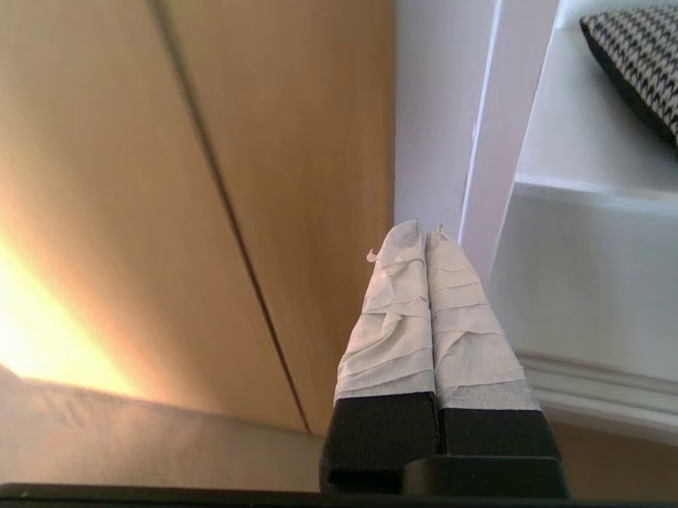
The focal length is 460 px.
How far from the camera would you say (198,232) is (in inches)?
19.23

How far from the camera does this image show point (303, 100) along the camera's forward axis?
34.3 cm

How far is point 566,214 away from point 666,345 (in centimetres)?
40.6

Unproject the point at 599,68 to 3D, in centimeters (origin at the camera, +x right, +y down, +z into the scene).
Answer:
(46.8, -33.4, 79.2)

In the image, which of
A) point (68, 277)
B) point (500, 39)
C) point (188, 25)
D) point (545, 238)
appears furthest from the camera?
point (545, 238)

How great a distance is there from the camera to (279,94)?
0.344m

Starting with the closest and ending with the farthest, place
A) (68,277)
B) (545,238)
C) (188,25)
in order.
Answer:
1. (188,25)
2. (68,277)
3. (545,238)

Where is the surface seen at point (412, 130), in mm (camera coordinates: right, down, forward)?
(78, -130, 482)

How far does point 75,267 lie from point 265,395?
365 millimetres

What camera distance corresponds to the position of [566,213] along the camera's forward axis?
46.48 inches

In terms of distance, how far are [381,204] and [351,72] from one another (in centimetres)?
12.0

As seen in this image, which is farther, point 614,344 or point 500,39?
point 614,344

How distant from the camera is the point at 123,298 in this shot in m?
0.649

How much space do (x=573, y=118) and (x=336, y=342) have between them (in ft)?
1.640

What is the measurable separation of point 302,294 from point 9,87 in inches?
12.69

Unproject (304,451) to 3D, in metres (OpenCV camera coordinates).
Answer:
(-0.068, 0.395, 0.923)

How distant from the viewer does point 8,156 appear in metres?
0.476

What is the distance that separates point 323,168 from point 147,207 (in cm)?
20.1

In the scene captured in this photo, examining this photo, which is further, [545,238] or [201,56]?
[545,238]

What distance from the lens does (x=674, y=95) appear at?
0.565 meters

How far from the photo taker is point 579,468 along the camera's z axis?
843mm

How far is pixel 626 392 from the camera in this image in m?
0.860
